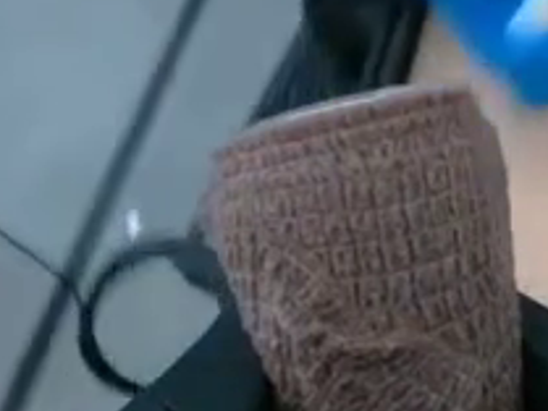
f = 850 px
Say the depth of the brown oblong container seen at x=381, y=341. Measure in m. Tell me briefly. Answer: The distance from the camera to the brown oblong container seen at x=381, y=341 is 0.078 m.
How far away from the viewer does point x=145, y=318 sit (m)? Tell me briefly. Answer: The distance between the lens and point x=145, y=318 is 1.579 m.
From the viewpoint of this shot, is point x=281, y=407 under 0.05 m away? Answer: no
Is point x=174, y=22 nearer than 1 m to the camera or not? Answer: no
